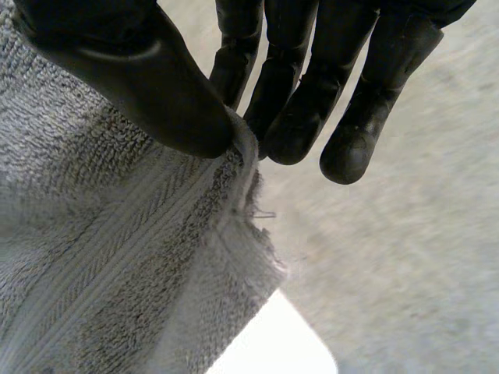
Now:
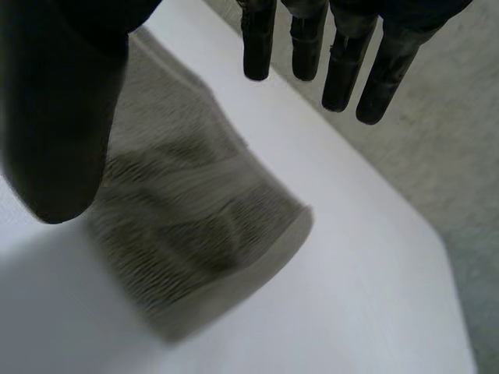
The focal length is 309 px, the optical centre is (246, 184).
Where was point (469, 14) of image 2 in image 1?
[346, 190]
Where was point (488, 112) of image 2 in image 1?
[365, 263]
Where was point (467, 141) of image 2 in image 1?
[352, 283]
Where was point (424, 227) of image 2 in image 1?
[321, 354]
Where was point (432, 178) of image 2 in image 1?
[329, 310]
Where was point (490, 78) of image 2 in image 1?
[364, 237]
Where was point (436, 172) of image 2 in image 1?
[331, 305]
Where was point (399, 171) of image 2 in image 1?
[303, 300]
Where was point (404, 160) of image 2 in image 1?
[307, 292]
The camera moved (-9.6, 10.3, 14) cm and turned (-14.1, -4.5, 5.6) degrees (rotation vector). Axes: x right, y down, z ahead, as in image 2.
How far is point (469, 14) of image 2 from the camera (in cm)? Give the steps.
Same point in image 1: (346, 190)
Lens distortion: small
With the camera's turn undone = (346, 190) rotated by (14.1, 4.5, -5.6) degrees = (373, 100)
Disparity in x = 373 − 469 = -96 px
Pixels from centre = 373 − 246 = 127 px
Depth = (focal length × move right − pixels from centre × move ahead) ÷ disparity = (309 × (-9.6) − 127 × 14) ÷ (-96) = (-2966.4 − 1778) ÷ (-96) = -4744.4 ÷ (-96) = 49.4 cm
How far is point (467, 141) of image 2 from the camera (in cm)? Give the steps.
Same point in image 1: (352, 283)
Lens distortion: small
With the camera's turn undone = (352, 283) rotated by (14.1, 4.5, -5.6) degrees = (380, 194)
Disparity in x = 380 − 467 = -87 px
Pixels from centre = 380 − 246 = 134 px
Depth = (focal length × move right − pixels from centre × move ahead) ÷ disparity = (309 × (-9.6) − 134 × 14) ÷ (-87) = (-2966.4 − 1876) ÷ (-87) = -4842.4 ÷ (-87) = 55.7 cm
